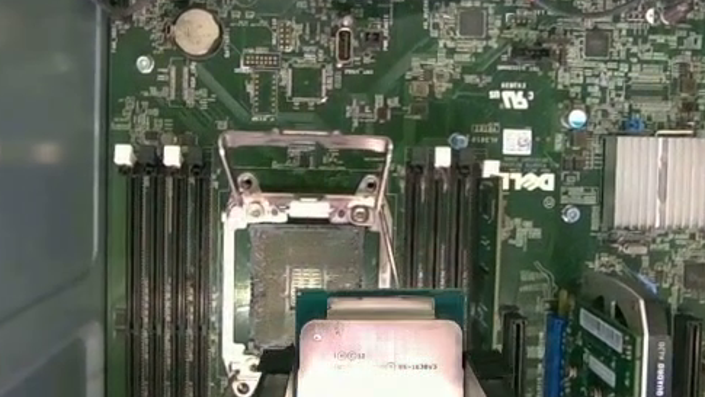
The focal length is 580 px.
Input: Teleop here, how wide is the coin battery so I can set the jaws?
(A) 4 cm (B) 2 cm
Output: B
Input: distance the finned heatsink near [659, 182] and the coin battery near [194, 29]
(A) 48 cm (B) 22 cm
Output: B
